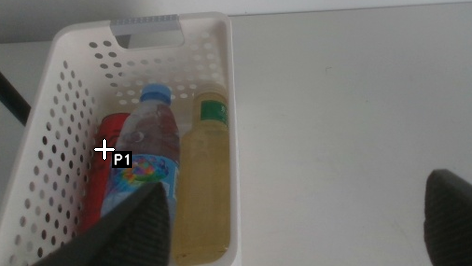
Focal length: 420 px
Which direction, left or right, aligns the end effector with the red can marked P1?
Left
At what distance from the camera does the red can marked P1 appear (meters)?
0.471 metres
